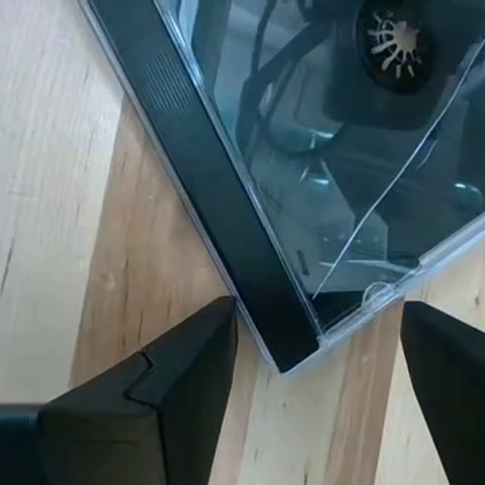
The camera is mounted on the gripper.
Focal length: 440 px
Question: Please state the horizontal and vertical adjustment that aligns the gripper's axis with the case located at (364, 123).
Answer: Move the gripper 9 mm right and 47 mm up.

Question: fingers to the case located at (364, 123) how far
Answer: About 52 mm straight-line.

